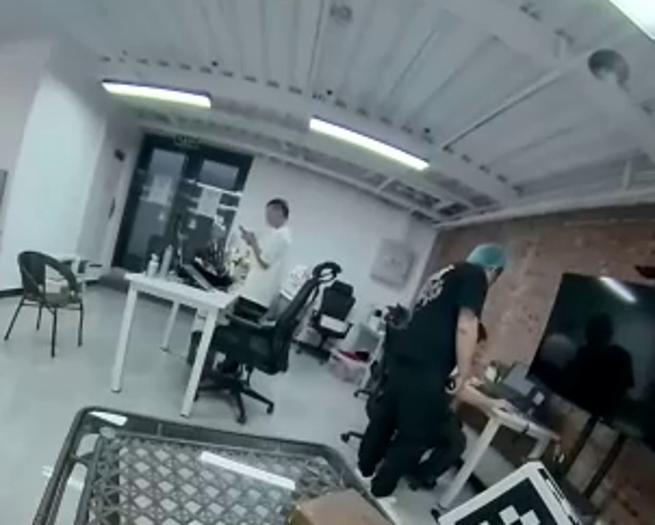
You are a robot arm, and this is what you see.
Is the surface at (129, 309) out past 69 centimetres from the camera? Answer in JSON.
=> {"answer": true}
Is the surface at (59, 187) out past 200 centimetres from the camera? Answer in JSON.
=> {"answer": true}
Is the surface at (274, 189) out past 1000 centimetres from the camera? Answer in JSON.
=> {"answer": false}
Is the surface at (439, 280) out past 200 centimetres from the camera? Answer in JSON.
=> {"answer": false}
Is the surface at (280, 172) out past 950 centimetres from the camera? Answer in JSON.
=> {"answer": false}
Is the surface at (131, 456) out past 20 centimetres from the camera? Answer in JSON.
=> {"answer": true}
